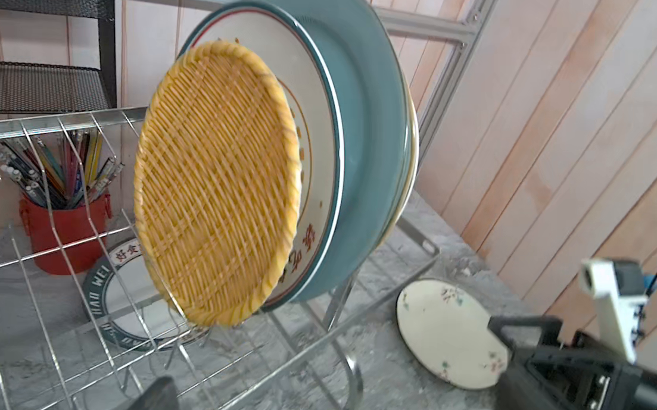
viewer distance to the spot at column 638, row 155 ... 0.69 m
3D dist the spot at column 96, row 174 to the spot at column 638, row 155 ... 0.88 m
the spot at column 451, row 53 depth from viewpoint ... 0.92 m
estimated depth of the spot at column 71, row 382 ... 0.50 m
camera range to the spot at column 191, row 368 ... 0.54 m
the spot at column 451, row 53 → the spot at column 191, row 368 length ... 0.80 m
viewer distance to the spot at column 96, row 174 ... 0.56 m
the spot at column 598, row 156 observed depth ... 0.74 m
